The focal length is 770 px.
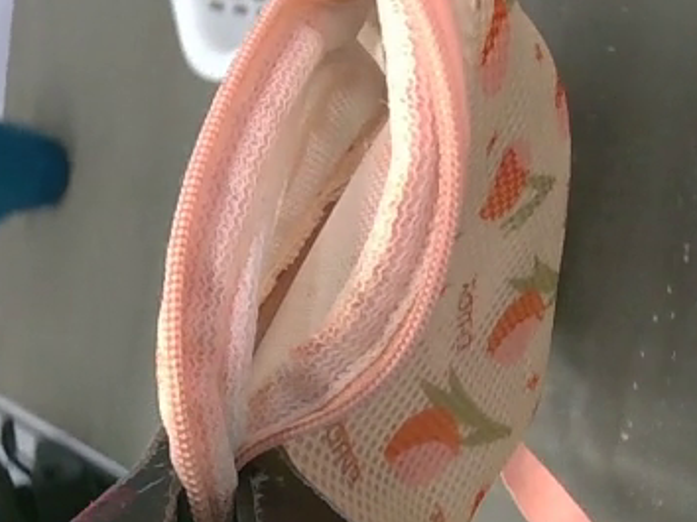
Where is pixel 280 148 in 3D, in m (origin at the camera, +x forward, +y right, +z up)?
(0.115, -0.010, 0.016)

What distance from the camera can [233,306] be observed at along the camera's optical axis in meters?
0.106

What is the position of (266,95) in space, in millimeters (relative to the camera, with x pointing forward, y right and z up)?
(115, -12, 24)

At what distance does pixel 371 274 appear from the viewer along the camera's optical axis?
12.1 cm

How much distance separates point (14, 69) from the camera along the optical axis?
28.96 inches

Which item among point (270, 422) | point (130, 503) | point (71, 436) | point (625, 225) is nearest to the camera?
point (130, 503)

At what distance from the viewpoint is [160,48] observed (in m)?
0.577

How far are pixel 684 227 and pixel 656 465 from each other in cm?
9.9

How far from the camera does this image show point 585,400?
35.5 cm

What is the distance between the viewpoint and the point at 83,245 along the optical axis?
0.634 metres

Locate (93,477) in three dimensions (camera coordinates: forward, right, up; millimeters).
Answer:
(582, -201, -171)

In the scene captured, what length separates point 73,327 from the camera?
637 mm

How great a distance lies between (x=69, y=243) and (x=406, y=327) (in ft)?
1.914

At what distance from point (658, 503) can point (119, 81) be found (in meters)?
0.487

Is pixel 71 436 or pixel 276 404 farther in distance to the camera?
pixel 71 436

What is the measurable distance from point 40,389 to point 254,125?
633 mm

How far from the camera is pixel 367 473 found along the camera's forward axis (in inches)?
5.92

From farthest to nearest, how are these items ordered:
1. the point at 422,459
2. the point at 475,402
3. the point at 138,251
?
the point at 138,251 > the point at 475,402 > the point at 422,459

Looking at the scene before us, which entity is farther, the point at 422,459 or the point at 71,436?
the point at 71,436

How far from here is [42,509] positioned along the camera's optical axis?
539 millimetres

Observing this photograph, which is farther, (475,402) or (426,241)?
(475,402)

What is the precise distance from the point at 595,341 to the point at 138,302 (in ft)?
1.147

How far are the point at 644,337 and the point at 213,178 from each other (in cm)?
27.7
